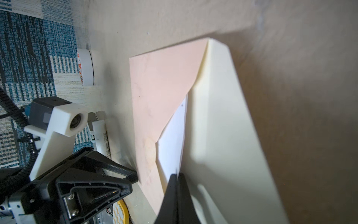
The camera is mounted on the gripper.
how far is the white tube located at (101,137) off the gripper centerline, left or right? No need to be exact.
Estimate: 17cm left.
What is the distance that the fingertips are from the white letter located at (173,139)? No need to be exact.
3cm, roughly.
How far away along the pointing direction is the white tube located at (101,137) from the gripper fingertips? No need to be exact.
Still 17cm.
